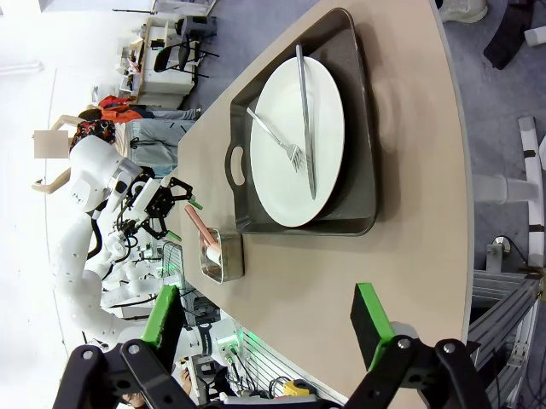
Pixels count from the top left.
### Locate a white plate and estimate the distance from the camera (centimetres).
(273, 170), 52.3 cm

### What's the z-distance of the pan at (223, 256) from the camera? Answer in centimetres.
Its depth is about 65.2 cm.

